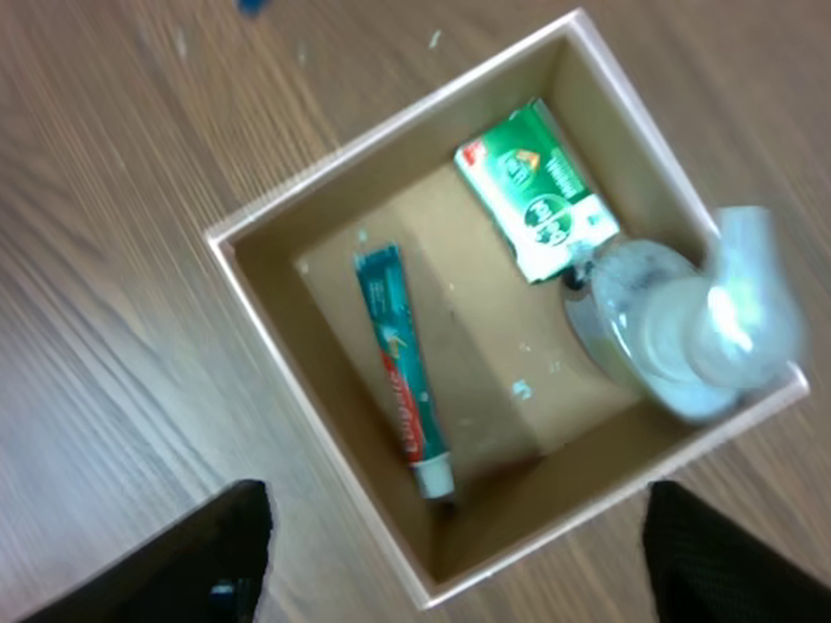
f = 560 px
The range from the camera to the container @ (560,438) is 33.6 cm.
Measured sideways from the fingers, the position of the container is 6.5 cm to the right.
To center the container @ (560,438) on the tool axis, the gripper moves 6.5 cm to the right and 13.9 cm down.
